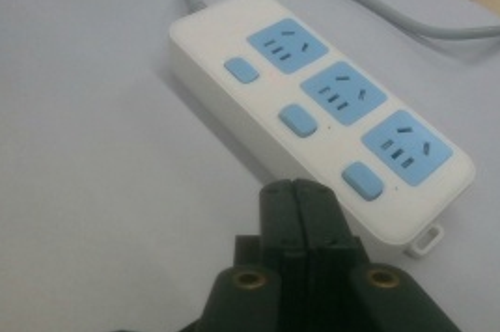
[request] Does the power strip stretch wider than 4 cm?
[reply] yes
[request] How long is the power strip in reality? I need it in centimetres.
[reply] 16.4
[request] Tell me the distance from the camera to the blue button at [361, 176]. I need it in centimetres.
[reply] 17.9
